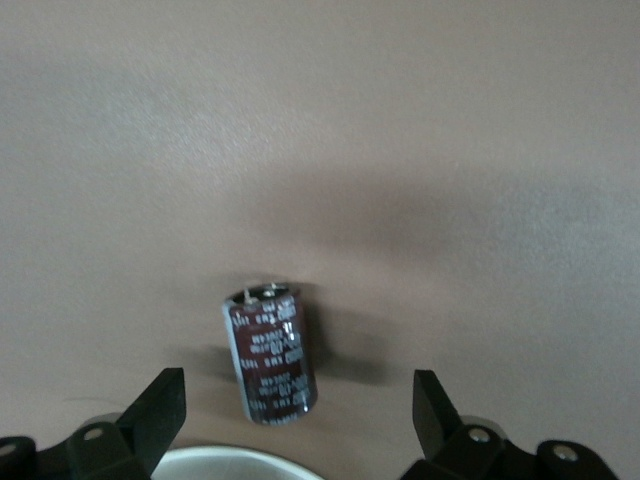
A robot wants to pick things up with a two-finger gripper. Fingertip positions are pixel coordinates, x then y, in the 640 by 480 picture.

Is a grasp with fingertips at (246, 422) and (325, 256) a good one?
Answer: Yes

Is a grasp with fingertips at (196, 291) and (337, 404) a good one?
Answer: Yes

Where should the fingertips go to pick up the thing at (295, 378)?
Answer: [[216, 348], [338, 332]]

